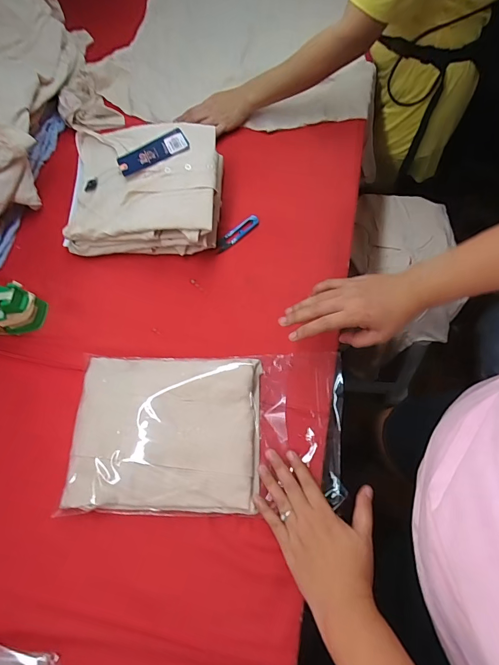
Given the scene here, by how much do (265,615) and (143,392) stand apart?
312 mm

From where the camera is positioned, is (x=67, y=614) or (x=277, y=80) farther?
(x=277, y=80)

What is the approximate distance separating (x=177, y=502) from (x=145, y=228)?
16.14 inches

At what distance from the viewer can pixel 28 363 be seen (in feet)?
1.854

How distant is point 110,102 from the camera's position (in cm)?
80.7

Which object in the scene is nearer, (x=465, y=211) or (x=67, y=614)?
(x=67, y=614)

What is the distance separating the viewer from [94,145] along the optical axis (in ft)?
2.119

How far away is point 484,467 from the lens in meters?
0.265

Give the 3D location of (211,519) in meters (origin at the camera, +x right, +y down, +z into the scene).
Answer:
(-0.049, 0.242, 0.470)

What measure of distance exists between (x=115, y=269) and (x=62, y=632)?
1.658 feet

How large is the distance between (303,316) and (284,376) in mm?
101

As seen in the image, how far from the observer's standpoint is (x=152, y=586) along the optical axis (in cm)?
44.6

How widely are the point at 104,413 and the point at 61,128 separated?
0.638 metres

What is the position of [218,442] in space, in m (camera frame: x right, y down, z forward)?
(-0.042, 0.149, 0.489)

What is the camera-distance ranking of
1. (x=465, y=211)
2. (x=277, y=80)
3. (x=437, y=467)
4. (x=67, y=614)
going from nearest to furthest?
(x=437, y=467) < (x=67, y=614) < (x=277, y=80) < (x=465, y=211)

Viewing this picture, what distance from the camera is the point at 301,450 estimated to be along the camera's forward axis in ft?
1.653

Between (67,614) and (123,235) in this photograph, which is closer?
(67,614)

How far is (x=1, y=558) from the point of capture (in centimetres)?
45.4

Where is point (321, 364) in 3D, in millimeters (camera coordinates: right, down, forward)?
(108, 48, 545)

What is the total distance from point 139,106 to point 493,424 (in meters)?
0.860

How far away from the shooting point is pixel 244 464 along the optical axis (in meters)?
0.484

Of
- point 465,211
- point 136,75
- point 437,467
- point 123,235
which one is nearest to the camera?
point 437,467

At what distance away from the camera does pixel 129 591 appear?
17.51 inches
